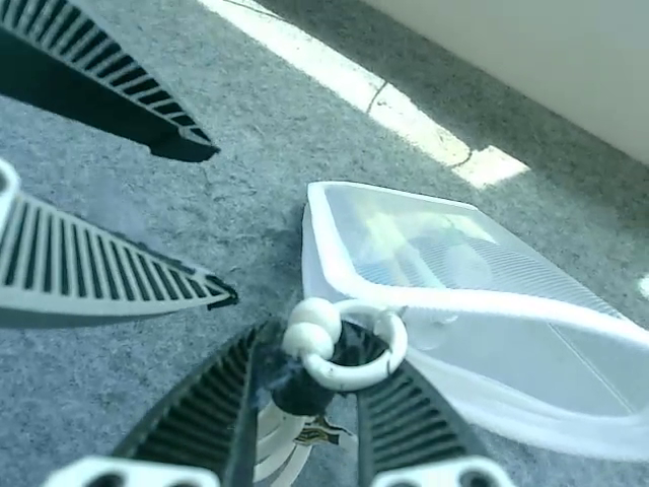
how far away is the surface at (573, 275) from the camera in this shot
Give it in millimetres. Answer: 343
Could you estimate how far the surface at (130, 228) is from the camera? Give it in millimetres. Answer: 276
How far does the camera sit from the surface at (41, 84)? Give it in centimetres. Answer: 10.6
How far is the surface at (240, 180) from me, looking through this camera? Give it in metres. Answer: 0.317
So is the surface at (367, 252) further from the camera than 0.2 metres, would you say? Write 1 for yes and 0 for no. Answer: 1
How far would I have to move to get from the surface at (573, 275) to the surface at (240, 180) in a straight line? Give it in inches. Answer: 10.0
